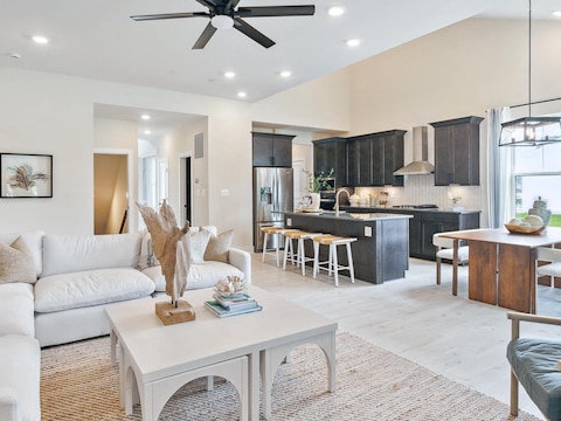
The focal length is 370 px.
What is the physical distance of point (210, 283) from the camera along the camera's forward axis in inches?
134

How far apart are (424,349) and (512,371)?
967 millimetres

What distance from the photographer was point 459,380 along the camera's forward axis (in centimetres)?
235

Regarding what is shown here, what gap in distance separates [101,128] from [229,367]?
21.9ft

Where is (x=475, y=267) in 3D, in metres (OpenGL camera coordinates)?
(2.14, -0.62, -4.09)

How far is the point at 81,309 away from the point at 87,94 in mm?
3964

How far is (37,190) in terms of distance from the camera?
5337 millimetres

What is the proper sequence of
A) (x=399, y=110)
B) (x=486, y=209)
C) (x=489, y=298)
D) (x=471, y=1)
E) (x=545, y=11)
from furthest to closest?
1. (x=399, y=110)
2. (x=486, y=209)
3. (x=545, y=11)
4. (x=489, y=298)
5. (x=471, y=1)

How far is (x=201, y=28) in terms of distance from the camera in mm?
3933

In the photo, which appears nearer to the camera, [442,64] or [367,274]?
[367,274]

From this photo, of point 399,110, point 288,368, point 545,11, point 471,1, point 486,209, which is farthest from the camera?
point 399,110

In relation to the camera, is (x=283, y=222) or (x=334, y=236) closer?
(x=334, y=236)

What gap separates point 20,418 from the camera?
4.38 feet

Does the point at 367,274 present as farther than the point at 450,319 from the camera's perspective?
Yes

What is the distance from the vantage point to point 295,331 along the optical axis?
78.9 inches

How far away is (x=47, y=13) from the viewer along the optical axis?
11.6ft

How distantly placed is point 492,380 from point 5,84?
6.43 m

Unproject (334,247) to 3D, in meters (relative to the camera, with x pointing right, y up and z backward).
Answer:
(0.71, -0.48, -4.87)

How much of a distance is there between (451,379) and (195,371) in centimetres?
166

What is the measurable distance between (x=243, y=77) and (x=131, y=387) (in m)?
4.73

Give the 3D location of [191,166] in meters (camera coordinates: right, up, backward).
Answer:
(-1.89, 0.93, -7.86)

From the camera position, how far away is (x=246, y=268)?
3733mm

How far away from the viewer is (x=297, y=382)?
7.56 ft
